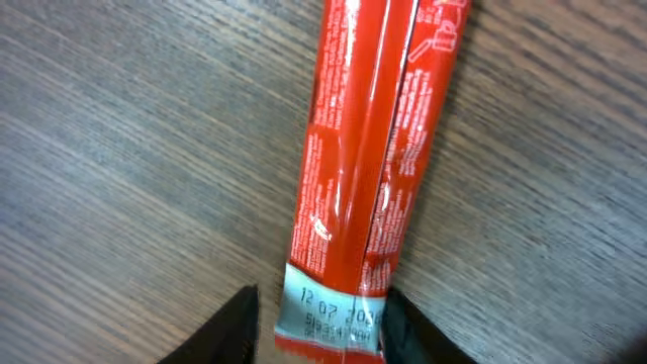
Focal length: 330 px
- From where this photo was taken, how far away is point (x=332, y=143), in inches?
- 2.9 in
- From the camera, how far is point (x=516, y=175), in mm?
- 79 mm
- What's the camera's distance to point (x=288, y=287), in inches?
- 3.5 in
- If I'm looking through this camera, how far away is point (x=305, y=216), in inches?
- 3.2 in
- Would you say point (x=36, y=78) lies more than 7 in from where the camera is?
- No
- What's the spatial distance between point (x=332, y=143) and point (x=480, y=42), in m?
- 0.040 m
